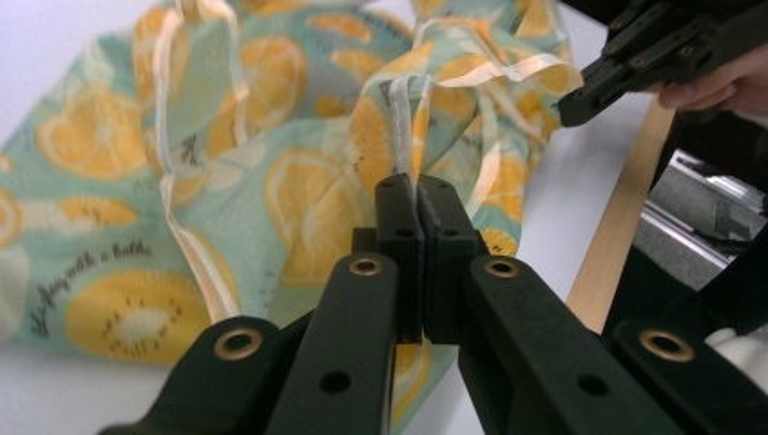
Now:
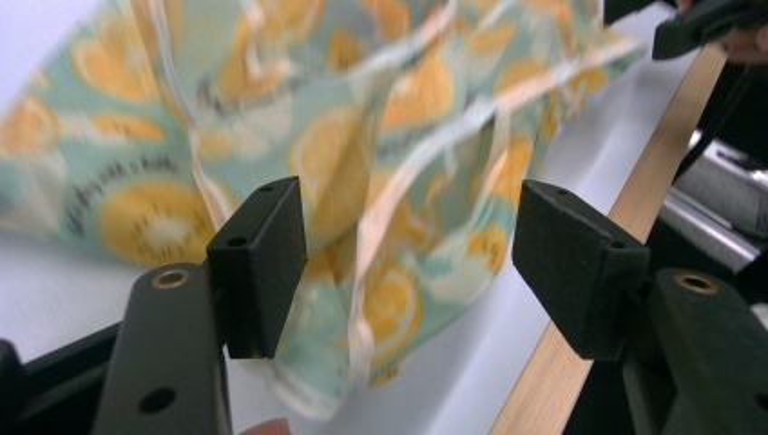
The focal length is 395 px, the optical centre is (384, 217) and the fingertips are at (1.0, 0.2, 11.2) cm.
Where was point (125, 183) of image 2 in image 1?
[95, 275]
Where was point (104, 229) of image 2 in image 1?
[71, 327]
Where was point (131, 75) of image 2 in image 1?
[101, 151]
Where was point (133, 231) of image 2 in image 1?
[103, 328]
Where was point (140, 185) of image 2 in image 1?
[111, 276]
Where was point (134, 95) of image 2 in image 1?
[106, 173]
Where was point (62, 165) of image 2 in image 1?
[24, 262]
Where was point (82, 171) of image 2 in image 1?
[47, 266]
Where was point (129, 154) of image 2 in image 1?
[99, 243]
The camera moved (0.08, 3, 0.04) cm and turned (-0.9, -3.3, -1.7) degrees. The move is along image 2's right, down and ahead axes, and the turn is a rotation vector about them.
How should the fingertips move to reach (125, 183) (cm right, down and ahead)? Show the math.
In image 1: (95, 275)
Lens distortion: small
With the camera's turn undone = (95, 275) rotated by (0.9, 3.3, 1.7) degrees = (128, 259)
Disparity in y = 259 - 183 = 76 px
Pixels from centre = 259 - 217 = 42 px
Depth = (focal length * move down - pixels from centre * move ahead) / disparity = (395 * 3 - 42 * 0.04) / 76 = (1185 - 1.68) / 76 = 1183.32 / 76 = 15.6 cm
Right of the camera = (x - centre x) * depth / focal length = (125 - 384) * 15.6 / 395 = -10.2 cm
Down from the camera = (y - centre y) * depth / focal length = (183 - 217) * 15.6 / 395 = -1.3 cm
Offset = (right, down, depth) - fingertips = (-10.2, -1.3, 15.6) - (1.0, 0.2, 11.2) = (-11.2, -1.5, 4.4) cm
Between the fingers? no
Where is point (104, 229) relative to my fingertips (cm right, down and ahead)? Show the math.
In image 1: (71, 327)
Lens distortion: small
With the camera's turn undone = (71, 327) rotated by (0.9, 3.3, 1.7) degrees = (105, 307)
Disparity in y = 307 - 229 = 78 px
Pixels from centre = 307 - 217 = 90 px
Depth = (focal length * move down - pixels from centre * move ahead) / disparity = (395 * 3 - 90 * 0.04) / 78 = (1185 - 3.6) / 78 = 1181.4 / 78 = 15.1 cm
Right of the camera = (x - centre x) * depth / focal length = (104 - 384) * 15.1 / 395 = -10.7 cm
Down from the camera = (y - centre y) * depth / focal length = (229 - 217) * 15.1 / 395 = 0.5 cm
Offset = (right, down, depth) - fingertips = (-10.7, 0.5, 15.1) - (1.0, 0.2, 11.2) = (-11.7, 0.3, 3.9) cm
Between the fingers? no
